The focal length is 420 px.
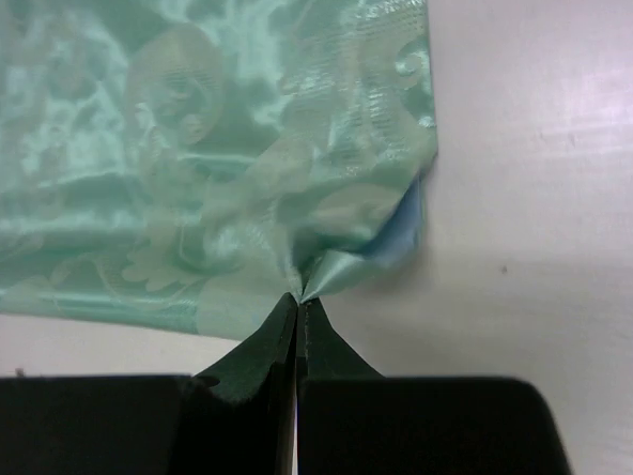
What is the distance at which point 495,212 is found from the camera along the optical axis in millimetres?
157

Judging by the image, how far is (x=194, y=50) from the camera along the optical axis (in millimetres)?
223

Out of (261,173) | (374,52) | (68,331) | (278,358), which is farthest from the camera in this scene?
(68,331)

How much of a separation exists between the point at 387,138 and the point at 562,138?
0.208ft

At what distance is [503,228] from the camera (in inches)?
6.13

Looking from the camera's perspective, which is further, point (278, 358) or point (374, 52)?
point (374, 52)

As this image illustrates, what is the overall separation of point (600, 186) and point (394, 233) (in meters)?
0.073

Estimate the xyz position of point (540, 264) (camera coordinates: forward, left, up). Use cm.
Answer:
(15.2, -8.1, -1.0)

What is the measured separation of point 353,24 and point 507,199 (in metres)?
0.097

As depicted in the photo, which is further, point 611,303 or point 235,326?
point 235,326

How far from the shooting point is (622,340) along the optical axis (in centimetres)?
14.1

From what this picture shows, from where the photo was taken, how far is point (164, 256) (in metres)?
0.239

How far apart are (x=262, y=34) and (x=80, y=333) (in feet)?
0.789

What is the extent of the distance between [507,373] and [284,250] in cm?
10.2

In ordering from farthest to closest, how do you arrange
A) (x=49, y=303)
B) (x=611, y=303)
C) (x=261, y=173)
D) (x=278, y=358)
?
(x=49, y=303), (x=261, y=173), (x=611, y=303), (x=278, y=358)

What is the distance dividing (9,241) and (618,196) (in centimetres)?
37.5

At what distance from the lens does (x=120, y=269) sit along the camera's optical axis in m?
0.251

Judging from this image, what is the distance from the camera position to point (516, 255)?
6.07 inches

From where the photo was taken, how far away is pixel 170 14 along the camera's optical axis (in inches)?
9.10

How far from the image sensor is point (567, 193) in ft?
0.485

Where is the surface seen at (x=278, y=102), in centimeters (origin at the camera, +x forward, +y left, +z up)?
(19.9, 1.8, 6.3)

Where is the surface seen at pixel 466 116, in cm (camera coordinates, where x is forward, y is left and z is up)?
(16.0, -5.7, 4.6)

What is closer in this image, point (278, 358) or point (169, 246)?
point (278, 358)
